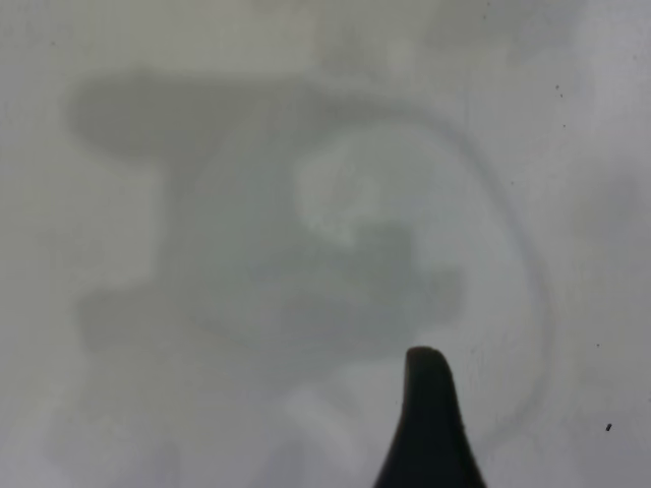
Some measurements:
distance camera the spot at column 188, row 311
a) 363mm
b) 246mm
b
Estimate how far from the lens the spot at column 593, row 394 is.
a) 422mm
b) 609mm
c) 293mm
d) 203mm
c
Report the depth value at the spot at column 239, row 233.
a) 118mm
b) 244mm
b
I need to know: is the spot at column 411, row 236 over 130mm from the camera?
a) Yes
b) No
a
Not the pixel distance, the real one: how far is the spot at column 250, row 169 from the spot at column 239, row 233?
a) 12mm
b) 54mm
c) 25mm
c
The spot at column 276, row 323 — depth?
a) 254mm
b) 370mm
a
How far does the camera sit from the spot at column 250, row 169?
a) 57mm
b) 241mm
c) 117mm
b
